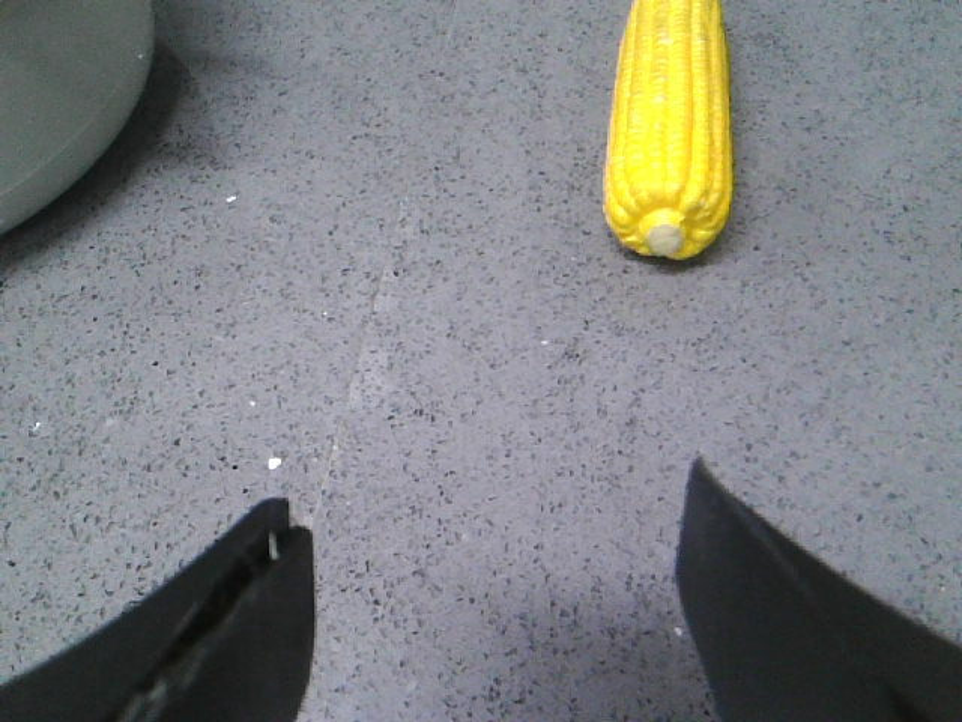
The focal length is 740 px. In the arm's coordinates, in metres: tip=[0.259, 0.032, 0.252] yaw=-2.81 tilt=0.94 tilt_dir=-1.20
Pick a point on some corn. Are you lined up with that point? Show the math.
Corn: pixel (669, 134)
Where the gripper would land if lowered straight down: (525, 688)
Offset right in the image ≈ 0.067 m
Offset up in the image ≈ 0.184 m
Image right, in the arm's axes = (cos(yaw), sin(yaw)) = (cos(-2.81), sin(-2.81)) = (-0.946, -0.326)
Image up, in the arm's axes = (-sin(yaw), cos(yaw)) = (0.326, -0.946)
Move = offset right * image right + offset up * image up = 0.067 * (-0.946, -0.326) + 0.184 * (0.326, -0.946) = (-0.003, -0.196) m
New position = tip + move = (0.259, 0.032) + (-0.003, -0.196) = (0.256, -0.164) m
Length of the move = sqrt((-0.003)^2 + (-0.196)^2) = 0.196 m
Lined up (within 0.02 m)? 0.196 >= 0.02, so no
